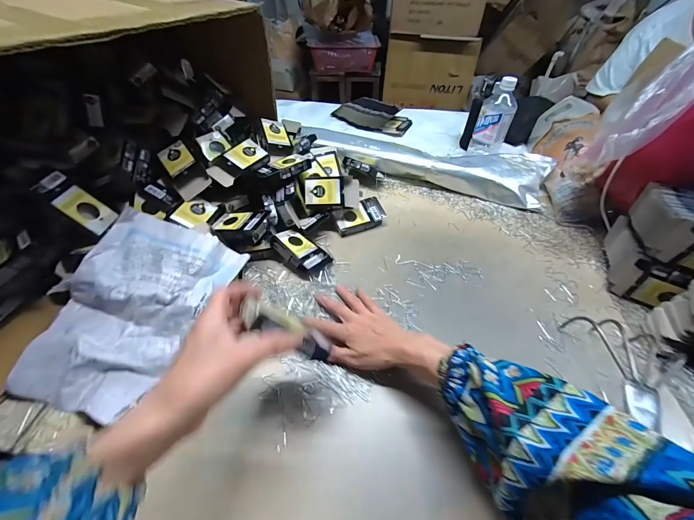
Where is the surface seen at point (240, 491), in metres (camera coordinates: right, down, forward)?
(-0.108, 0.235, 0.304)

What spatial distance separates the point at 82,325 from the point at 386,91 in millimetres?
2305

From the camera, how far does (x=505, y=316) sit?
18.47 inches

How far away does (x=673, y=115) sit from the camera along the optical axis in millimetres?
410

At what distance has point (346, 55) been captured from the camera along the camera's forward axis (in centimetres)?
194.5

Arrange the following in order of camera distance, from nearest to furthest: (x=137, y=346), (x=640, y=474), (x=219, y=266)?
(x=640, y=474)
(x=137, y=346)
(x=219, y=266)

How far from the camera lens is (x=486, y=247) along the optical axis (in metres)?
0.558

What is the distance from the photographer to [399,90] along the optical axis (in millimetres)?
2136

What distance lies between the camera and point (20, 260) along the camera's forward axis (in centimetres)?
36.4

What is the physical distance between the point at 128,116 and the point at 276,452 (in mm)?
576

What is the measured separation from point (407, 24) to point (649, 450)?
221.0 centimetres

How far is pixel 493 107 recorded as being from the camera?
0.715m

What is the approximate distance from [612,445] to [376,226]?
44.2 cm

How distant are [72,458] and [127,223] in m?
0.333

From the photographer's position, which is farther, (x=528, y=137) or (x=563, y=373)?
(x=528, y=137)

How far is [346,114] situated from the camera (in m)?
0.909

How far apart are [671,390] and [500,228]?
33.6 cm

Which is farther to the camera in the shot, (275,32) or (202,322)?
(275,32)

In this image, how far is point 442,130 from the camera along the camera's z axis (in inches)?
36.19

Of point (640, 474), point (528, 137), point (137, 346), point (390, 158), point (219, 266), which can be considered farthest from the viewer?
point (528, 137)

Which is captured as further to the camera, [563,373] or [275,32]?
[275,32]

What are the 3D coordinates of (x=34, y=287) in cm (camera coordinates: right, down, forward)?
(-43.3, 3.8, 41.7)

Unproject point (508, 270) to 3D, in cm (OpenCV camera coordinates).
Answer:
(27.9, 1.9, 51.9)
